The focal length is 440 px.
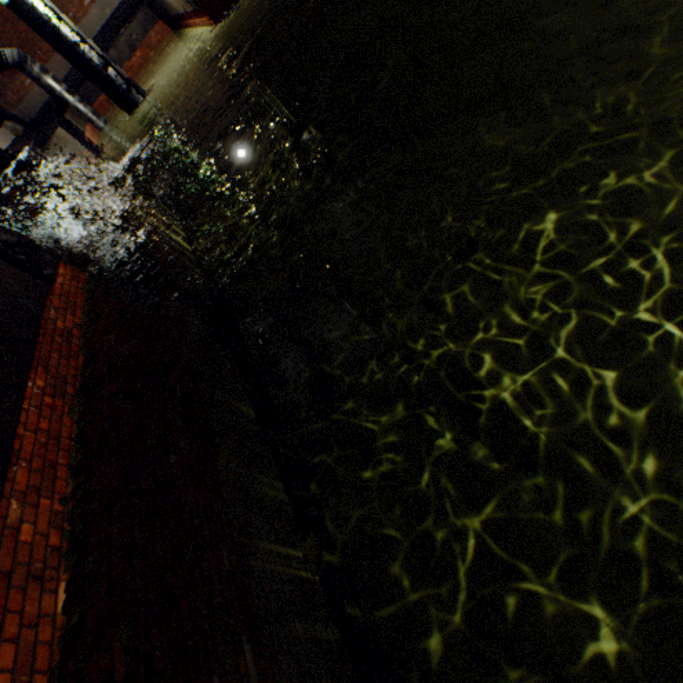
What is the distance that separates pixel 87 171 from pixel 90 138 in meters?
4.38

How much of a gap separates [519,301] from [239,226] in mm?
9199

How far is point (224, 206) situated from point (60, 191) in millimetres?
7319

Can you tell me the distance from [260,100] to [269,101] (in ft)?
5.02

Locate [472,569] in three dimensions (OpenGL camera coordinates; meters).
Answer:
(1.41, -2.49, -5.00)

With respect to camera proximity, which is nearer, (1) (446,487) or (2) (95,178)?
(1) (446,487)

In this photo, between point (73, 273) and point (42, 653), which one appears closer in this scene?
point (42, 653)

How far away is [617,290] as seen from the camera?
599cm

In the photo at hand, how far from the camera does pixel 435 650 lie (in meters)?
4.58

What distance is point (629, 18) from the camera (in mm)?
7396

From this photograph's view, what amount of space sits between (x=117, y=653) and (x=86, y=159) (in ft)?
40.9

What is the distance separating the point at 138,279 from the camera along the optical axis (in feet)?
27.7

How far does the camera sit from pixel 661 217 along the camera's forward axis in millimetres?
6114

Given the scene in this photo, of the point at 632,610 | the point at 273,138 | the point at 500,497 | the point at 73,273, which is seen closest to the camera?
the point at 632,610

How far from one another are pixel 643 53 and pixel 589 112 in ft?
3.28

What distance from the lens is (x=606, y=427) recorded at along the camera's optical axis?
529 cm

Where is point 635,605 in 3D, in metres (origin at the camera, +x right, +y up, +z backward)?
(2.67, -2.41, -4.29)

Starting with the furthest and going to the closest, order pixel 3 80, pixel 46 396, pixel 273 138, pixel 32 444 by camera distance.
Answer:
1. pixel 3 80
2. pixel 273 138
3. pixel 46 396
4. pixel 32 444

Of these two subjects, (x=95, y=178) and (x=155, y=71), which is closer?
(x=95, y=178)

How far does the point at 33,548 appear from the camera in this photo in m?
2.84

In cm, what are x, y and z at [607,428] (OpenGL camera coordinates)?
(300, -98, -527)

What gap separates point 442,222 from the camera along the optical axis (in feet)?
28.0

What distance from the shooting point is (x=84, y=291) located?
5.97 metres
